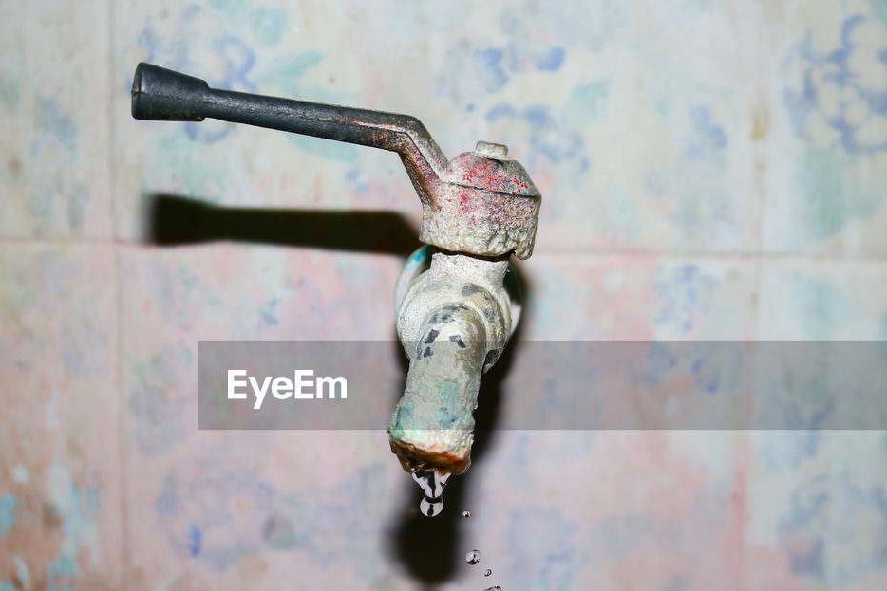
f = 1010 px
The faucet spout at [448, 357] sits 216 mm from the camera.
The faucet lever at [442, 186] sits 246 mm from the camera.
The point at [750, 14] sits 320 mm from the camera.
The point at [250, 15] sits 322 mm from the camera.
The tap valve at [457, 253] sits 255 mm from the camera.
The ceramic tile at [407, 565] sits 351 mm from the camera.
